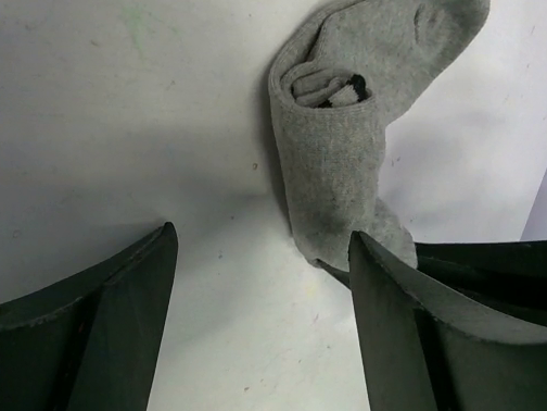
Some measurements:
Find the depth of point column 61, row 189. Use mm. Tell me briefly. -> 121 mm, roughly.
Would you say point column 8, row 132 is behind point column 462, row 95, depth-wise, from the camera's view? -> no
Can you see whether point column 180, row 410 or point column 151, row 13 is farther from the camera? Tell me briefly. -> I think point column 180, row 410.
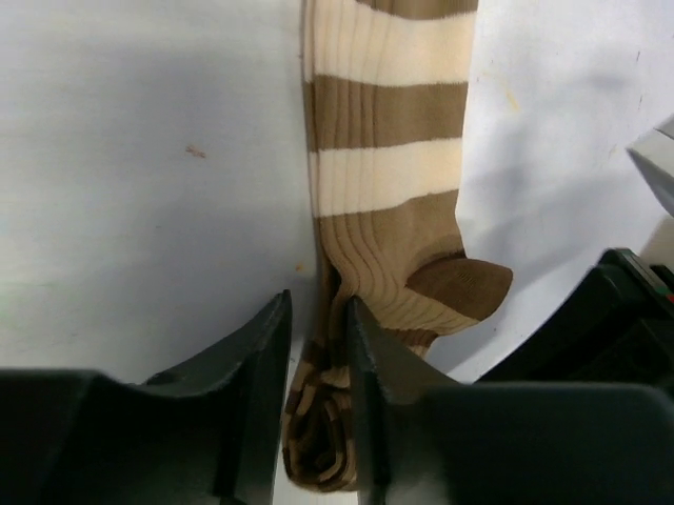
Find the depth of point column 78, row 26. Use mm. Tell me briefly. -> 97 mm, roughly.
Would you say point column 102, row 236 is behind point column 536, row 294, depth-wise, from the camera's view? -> no
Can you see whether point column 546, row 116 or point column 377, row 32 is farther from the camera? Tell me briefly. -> I think point column 546, row 116.
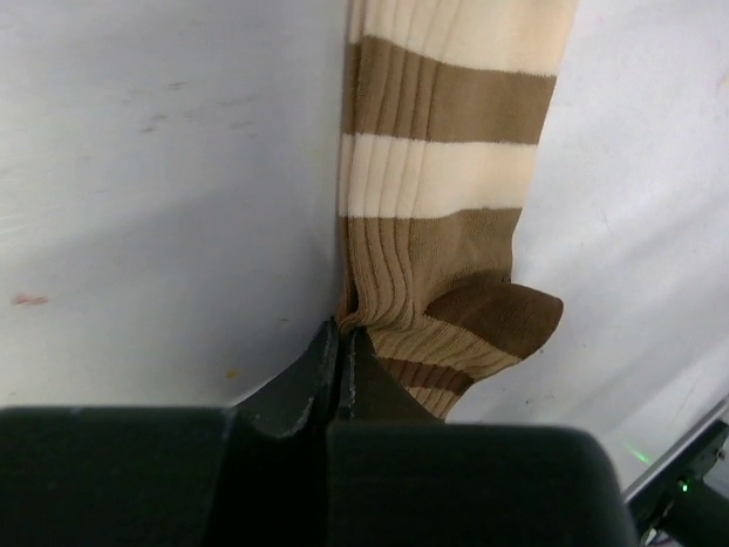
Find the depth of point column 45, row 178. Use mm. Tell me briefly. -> 95 mm, roughly.
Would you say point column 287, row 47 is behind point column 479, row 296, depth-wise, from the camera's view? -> no
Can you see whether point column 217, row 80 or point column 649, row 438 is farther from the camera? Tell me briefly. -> I think point column 649, row 438.
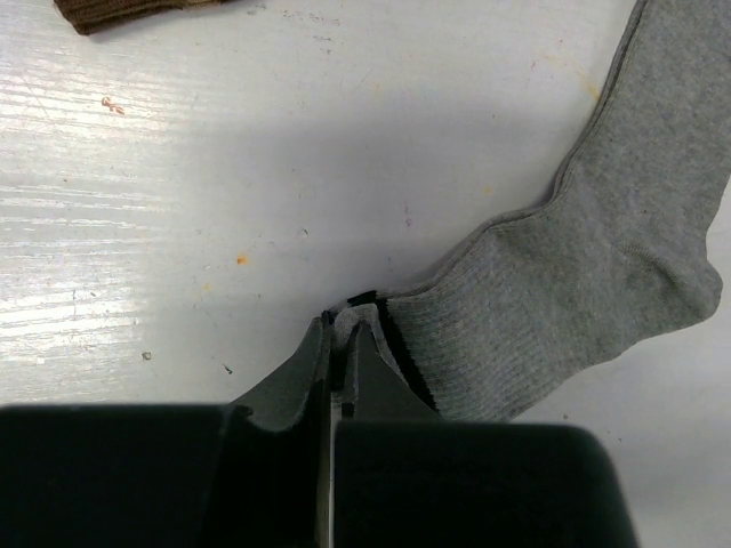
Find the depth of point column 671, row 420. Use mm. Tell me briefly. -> 223 mm, roughly.
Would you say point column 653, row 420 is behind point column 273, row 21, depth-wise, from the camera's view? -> yes
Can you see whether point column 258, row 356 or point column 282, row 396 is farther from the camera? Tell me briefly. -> I think point column 258, row 356.
